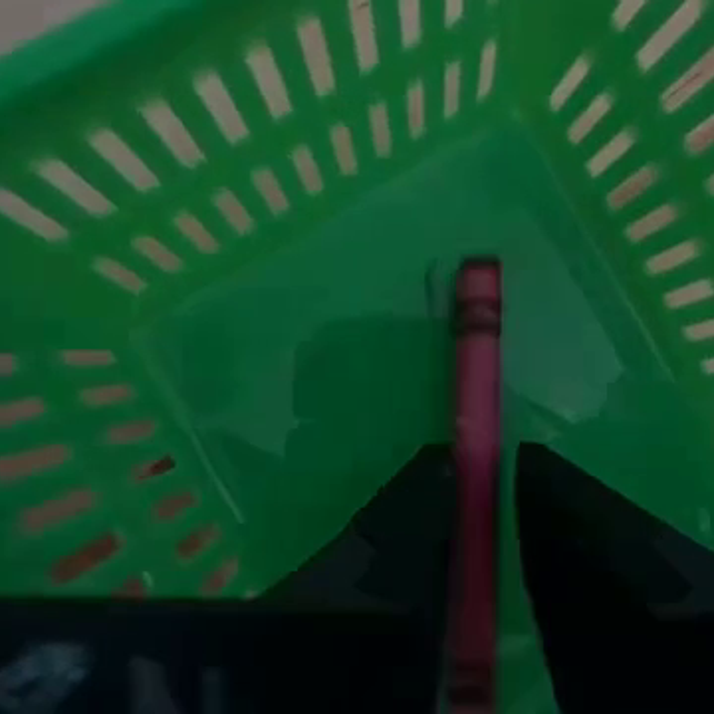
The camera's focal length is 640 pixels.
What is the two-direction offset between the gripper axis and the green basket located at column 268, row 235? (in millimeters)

left by 40; up by 37

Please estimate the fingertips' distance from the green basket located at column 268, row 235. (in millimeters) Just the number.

59

